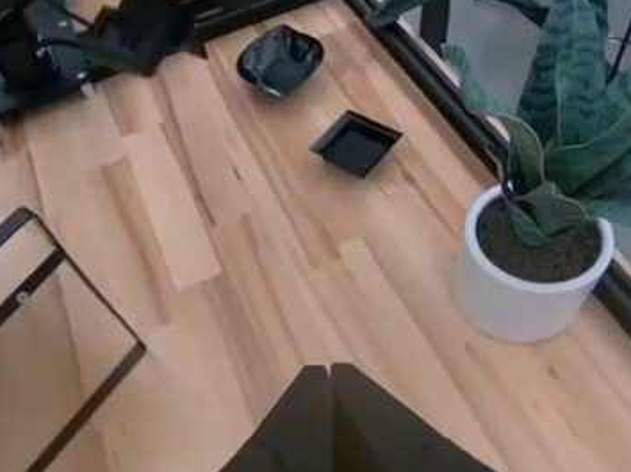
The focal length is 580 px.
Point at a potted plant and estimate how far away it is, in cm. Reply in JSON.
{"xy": [562, 123], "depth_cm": 31.6}
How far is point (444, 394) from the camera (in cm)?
41.0
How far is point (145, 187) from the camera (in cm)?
55.3
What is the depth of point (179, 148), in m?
0.574
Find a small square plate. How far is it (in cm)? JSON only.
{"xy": [357, 141], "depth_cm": 53.9}
